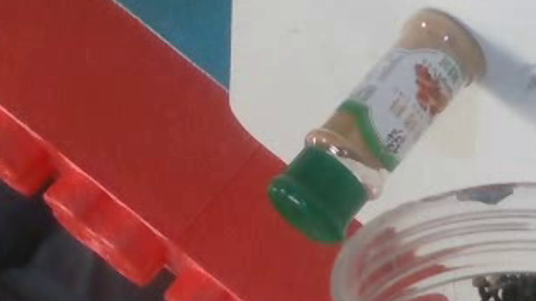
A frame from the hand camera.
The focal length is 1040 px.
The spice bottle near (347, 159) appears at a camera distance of 0.402 m.
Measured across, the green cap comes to 0.032 m.
